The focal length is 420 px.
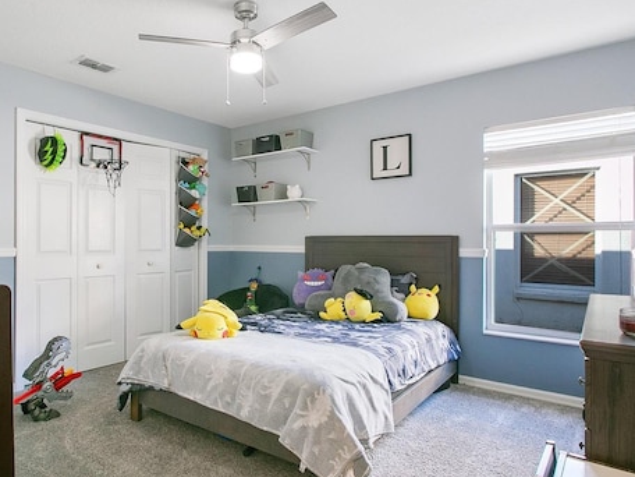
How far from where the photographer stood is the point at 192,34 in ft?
9.03

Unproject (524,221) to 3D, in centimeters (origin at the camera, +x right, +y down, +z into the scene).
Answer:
(170, -14, 379)

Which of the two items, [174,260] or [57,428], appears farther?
[174,260]

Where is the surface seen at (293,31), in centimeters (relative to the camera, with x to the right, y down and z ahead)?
(-14, -109, 226)

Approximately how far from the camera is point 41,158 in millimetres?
3308

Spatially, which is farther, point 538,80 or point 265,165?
point 265,165

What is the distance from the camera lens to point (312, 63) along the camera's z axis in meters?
3.32

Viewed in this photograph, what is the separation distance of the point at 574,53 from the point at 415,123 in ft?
3.89

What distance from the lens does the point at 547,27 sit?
290cm

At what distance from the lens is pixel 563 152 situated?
3382 millimetres

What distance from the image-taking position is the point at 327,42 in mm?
2985

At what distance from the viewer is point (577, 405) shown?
10.6 ft

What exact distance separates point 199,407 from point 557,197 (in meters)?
3.35

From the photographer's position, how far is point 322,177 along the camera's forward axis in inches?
176

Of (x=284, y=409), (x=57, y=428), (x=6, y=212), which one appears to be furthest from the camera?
(x=6, y=212)

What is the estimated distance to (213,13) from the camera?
251 cm

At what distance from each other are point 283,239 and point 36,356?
104 inches

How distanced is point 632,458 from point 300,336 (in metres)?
1.94

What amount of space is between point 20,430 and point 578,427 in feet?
11.5

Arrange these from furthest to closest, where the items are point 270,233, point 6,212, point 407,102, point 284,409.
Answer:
point 270,233 → point 407,102 → point 6,212 → point 284,409

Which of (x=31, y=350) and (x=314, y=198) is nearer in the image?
(x=31, y=350)

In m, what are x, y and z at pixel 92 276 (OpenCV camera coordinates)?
(-2.11, 0.36, 3.74)

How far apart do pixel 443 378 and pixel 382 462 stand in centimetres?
126
